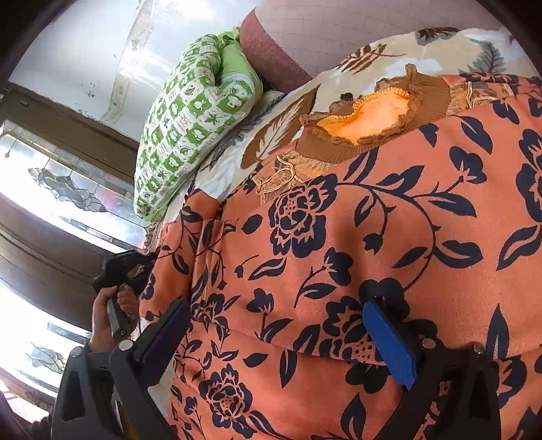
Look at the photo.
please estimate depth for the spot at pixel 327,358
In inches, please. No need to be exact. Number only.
4
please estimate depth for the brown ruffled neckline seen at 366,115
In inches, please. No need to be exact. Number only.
5
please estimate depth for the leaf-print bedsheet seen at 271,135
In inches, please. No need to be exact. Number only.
10
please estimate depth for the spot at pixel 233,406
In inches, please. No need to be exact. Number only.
5
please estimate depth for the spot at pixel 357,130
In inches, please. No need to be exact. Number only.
6
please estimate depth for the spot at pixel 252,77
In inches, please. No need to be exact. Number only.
12
